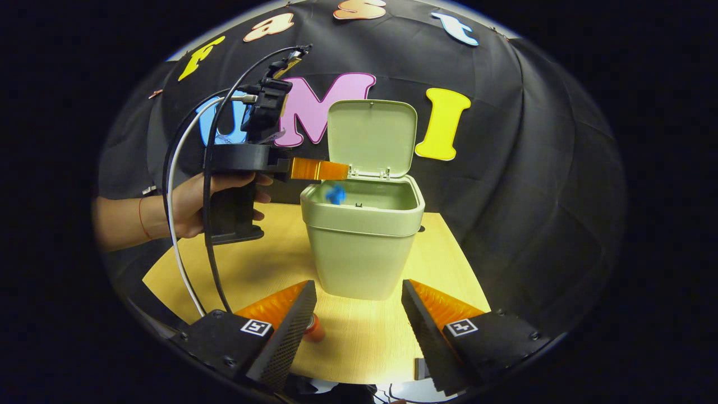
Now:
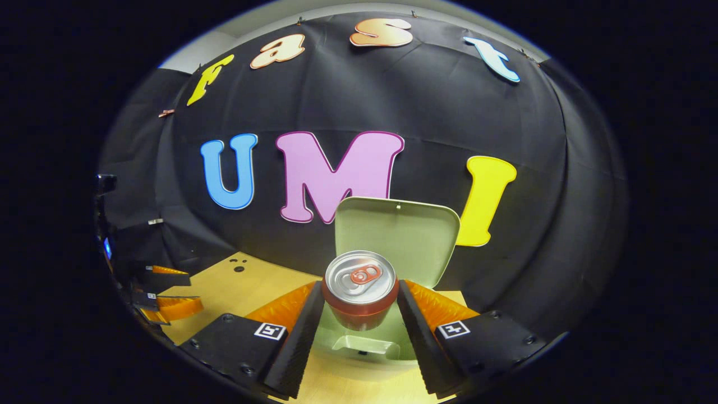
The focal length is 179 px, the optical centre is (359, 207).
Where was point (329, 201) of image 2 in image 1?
[317, 124]
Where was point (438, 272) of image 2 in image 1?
[408, 156]
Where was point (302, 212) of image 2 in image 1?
[294, 137]
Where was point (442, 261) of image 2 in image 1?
[410, 146]
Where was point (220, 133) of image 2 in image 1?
[216, 90]
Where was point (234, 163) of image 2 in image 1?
[231, 110]
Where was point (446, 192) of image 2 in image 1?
hidden
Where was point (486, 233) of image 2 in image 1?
[451, 148]
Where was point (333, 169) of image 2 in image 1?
[320, 100]
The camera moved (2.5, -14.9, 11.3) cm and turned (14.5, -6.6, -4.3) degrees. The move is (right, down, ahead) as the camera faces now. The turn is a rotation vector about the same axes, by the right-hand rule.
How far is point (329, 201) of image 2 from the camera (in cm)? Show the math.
Match in image 1: (317, 124)
Lens distortion: too large to triangulate
Depth by eye ≈ 49.5 cm
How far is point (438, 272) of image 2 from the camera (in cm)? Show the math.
Match in image 1: (408, 156)
Lens distortion: too large to triangulate
Depth by eye ≈ 26.3 cm
